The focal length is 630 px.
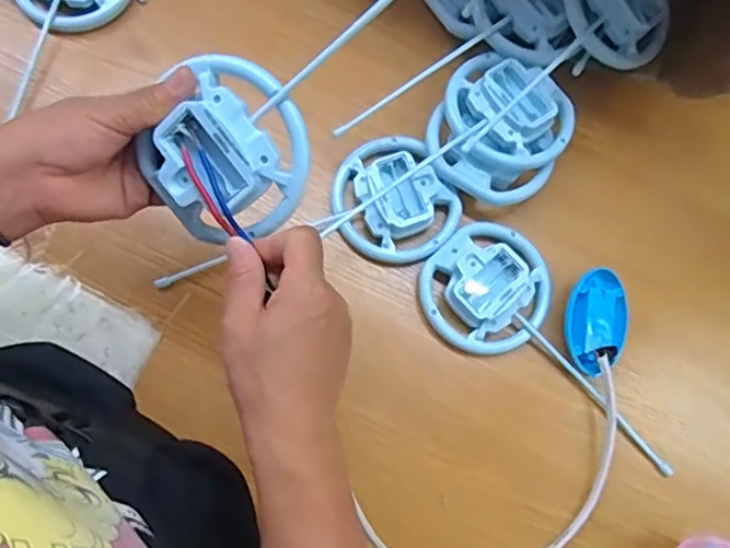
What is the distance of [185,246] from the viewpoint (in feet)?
1.643

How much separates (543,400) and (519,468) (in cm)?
5.6

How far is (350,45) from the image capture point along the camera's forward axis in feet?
1.795

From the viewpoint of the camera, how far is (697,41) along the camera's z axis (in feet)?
1.715

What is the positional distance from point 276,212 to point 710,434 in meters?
0.385

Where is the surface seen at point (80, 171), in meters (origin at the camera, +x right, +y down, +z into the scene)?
(-0.162, -0.058, 0.354)

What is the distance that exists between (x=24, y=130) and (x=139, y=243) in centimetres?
17.2

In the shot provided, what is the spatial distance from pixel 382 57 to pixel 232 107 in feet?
0.810

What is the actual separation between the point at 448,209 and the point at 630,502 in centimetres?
26.7

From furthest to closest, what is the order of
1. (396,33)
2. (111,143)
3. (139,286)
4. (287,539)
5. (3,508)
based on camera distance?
1. (396,33)
2. (139,286)
3. (111,143)
4. (287,539)
5. (3,508)

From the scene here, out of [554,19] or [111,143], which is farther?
[554,19]

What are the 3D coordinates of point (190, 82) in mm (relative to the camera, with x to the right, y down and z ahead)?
(-97, -106, 352)

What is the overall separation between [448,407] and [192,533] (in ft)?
0.772

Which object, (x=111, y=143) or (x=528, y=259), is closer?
(x=111, y=143)

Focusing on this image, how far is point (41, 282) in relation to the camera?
49.1 cm

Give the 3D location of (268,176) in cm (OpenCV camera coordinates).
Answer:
(-5.5, -5.4, 35.4)

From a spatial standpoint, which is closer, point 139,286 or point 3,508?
point 3,508

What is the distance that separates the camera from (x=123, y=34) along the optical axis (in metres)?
0.568

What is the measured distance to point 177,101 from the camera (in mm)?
351

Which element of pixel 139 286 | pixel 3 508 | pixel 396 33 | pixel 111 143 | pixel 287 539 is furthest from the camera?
pixel 396 33

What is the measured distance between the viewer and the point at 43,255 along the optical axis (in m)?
0.496

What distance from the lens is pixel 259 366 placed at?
1.030 ft

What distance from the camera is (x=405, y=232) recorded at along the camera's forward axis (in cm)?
50.4
